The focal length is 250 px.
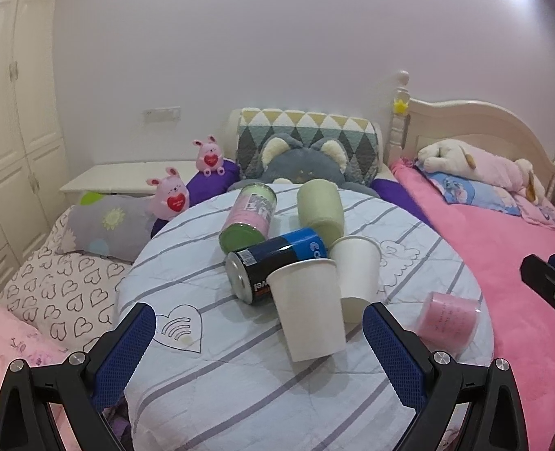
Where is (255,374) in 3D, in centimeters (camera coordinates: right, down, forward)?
(-1.8, 13.9, 20.3)

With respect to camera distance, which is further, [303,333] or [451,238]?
[451,238]

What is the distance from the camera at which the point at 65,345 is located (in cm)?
52.0

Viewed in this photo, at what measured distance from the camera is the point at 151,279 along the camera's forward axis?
292mm

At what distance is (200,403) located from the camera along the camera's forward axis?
17.2cm

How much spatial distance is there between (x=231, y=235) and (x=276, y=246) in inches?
2.81

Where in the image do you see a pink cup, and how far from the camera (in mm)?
(449, 321), 206 mm

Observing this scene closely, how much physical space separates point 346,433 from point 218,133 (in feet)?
4.412

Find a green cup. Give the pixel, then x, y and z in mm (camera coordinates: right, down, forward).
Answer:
[320, 211], at (62, -20, 357)

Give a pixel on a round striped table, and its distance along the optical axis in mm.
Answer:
(263, 392), 188 mm

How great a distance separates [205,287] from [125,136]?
1448 millimetres

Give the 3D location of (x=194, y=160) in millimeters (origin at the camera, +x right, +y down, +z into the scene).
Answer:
(-472, -377, 1355)

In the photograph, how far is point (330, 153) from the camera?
0.988 m

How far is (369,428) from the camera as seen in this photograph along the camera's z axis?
15.6 cm

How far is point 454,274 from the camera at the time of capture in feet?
1.084

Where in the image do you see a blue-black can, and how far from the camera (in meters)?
(275,260), 0.267 meters

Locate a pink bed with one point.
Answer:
(508, 258)

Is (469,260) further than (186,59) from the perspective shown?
No

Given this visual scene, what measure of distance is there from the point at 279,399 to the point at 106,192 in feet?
4.206

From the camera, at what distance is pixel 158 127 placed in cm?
124.9

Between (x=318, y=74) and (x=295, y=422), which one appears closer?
(x=295, y=422)

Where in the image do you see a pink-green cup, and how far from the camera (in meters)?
(249, 217), 0.324 meters

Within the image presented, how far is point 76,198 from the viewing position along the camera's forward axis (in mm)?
1120
